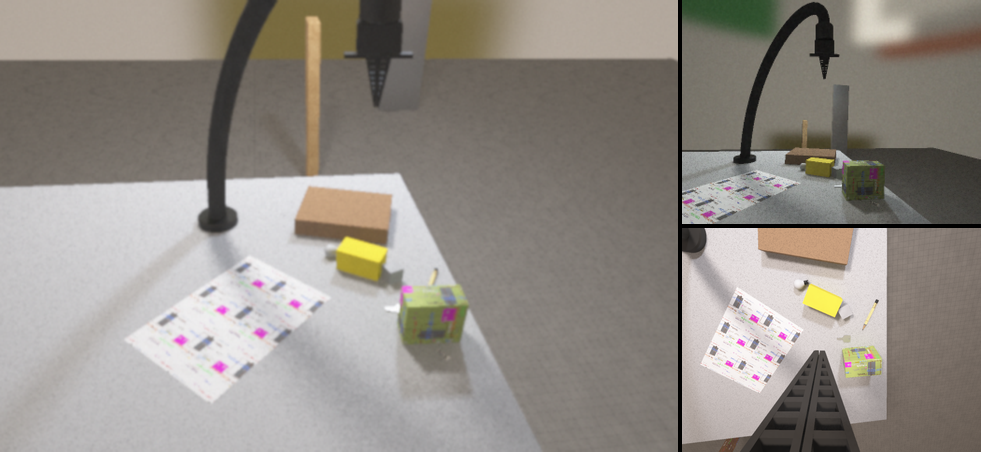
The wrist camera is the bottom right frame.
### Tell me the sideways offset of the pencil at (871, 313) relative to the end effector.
Right by 0.121 meters.

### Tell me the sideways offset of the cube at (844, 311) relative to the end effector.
Right by 0.043 meters.

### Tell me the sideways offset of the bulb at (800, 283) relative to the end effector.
Left by 0.073 meters.

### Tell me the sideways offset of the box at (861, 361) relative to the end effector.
Right by 0.089 meters.

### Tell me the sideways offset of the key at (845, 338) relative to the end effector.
Right by 0.049 meters.

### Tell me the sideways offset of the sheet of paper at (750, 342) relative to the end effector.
Left by 0.244 meters.

